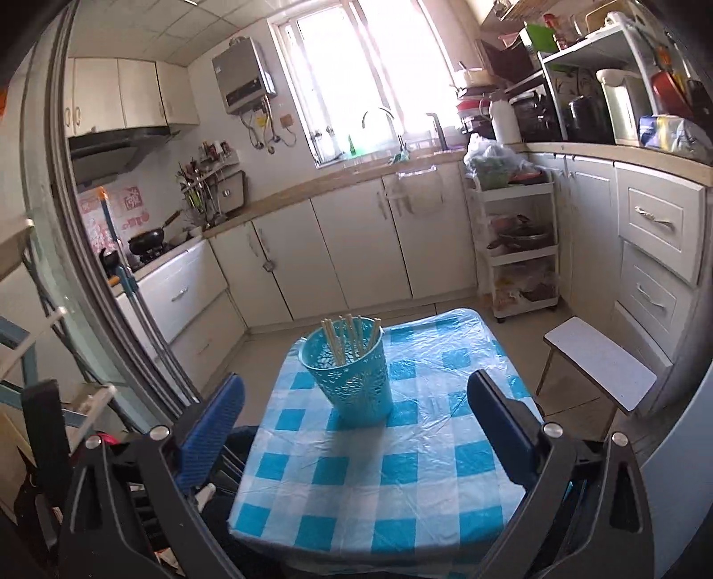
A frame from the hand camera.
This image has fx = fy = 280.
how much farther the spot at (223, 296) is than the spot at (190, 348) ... 0.33 meters
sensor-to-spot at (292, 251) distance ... 1.45 meters
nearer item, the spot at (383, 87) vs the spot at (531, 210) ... the spot at (531, 210)
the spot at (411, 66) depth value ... 1.31 meters
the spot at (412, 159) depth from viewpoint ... 1.11 meters
